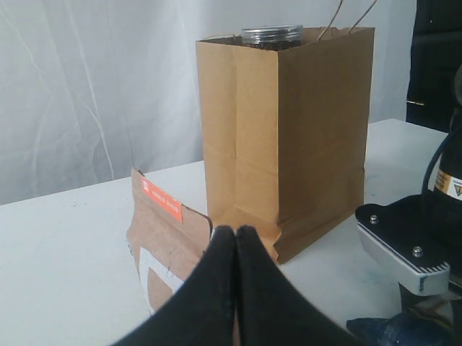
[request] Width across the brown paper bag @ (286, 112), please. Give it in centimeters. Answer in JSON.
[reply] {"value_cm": 22.6}
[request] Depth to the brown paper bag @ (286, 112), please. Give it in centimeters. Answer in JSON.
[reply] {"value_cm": 35.5}
